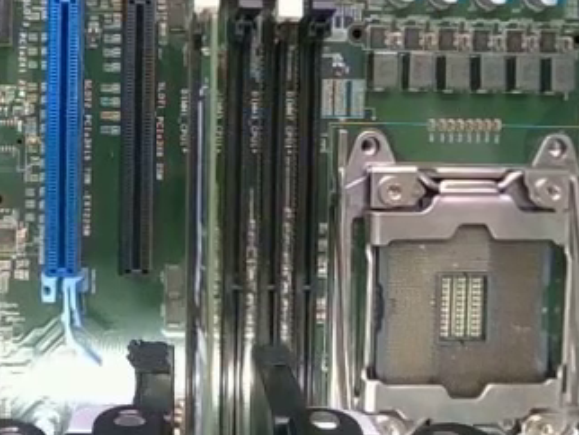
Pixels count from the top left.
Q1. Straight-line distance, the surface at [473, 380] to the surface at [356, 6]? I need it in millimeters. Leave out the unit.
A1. 115

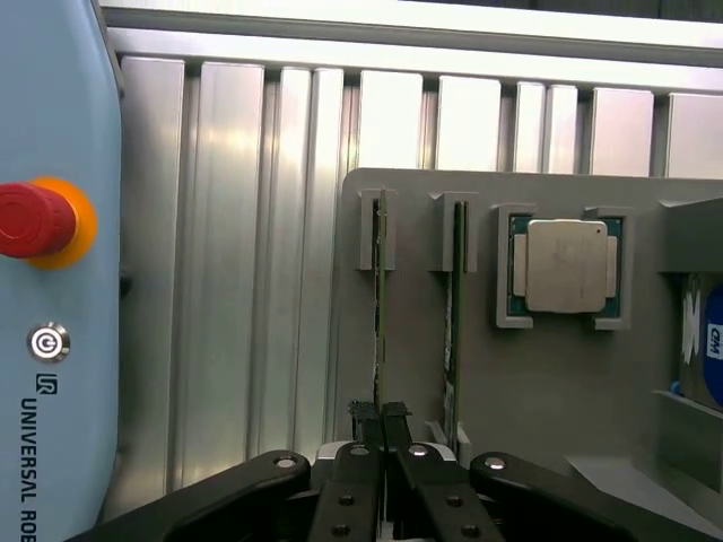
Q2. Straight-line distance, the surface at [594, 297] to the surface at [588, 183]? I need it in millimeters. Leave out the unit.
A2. 58

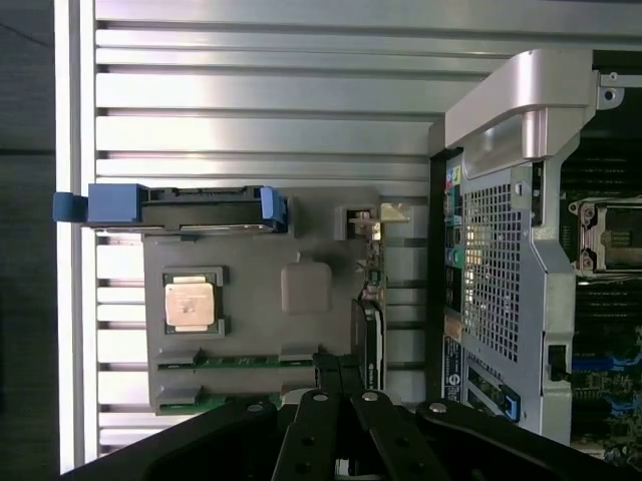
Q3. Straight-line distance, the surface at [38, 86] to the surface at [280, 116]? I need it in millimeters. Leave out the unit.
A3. 1221

